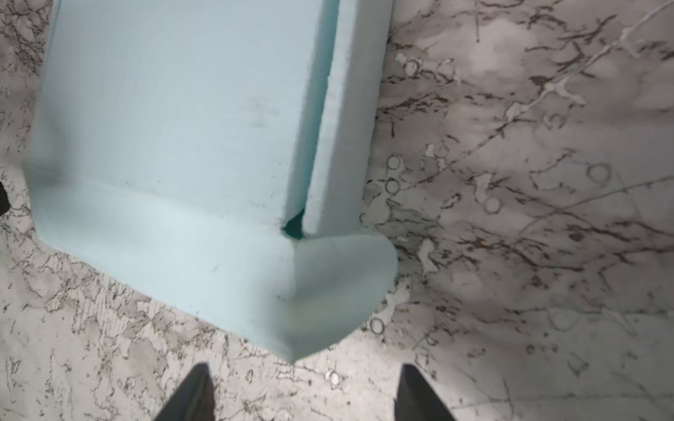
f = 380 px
<question>What's the depth of the spot at [560, 348] in this frame?</question>
<answer>Roughly 4.7 inches from the viewpoint.</answer>
<question>How far is the spot at [215, 271] from me, looking through this camera?</question>
<answer>The camera is 4.6 inches from the spot at [215, 271].</answer>
<question>Give me the depth of the spot at [180, 319].</question>
<answer>7.2 inches, roughly.</answer>
<question>How far into the scene is the spot at [83, 375], counting from the camera?</question>
<answer>Somewhere near 8.5 inches.</answer>
<question>Which one's nearer, the spot at [79, 56] or the spot at [154, 325]?</question>
<answer>Should be the spot at [79, 56].</answer>
<question>Roughly how far is the spot at [180, 319] from the spot at [83, 375] in the actual scene?</question>
<answer>roughly 3.4 inches</answer>
<question>If I'm looking through this camera, how far away is the spot at [76, 138]?</question>
<answer>I'd say 5.7 inches.</answer>
<question>How much is the distance from the spot at [215, 271] to the spot at [76, 138]?</question>
<answer>About 3.4 inches, straight-line.</answer>
